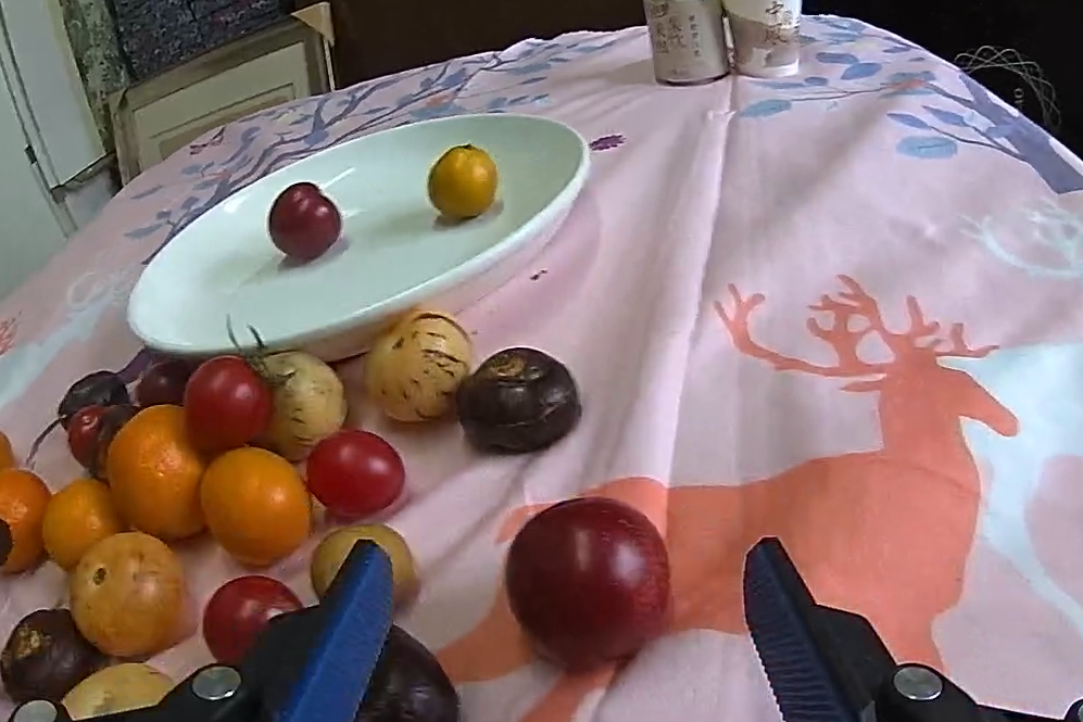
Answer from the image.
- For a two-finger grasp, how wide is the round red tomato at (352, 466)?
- 2.8 cm
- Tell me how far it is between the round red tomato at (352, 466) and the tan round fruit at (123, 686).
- 9.6 cm
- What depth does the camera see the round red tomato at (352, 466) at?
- 19.4 cm
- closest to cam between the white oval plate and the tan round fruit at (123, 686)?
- The tan round fruit
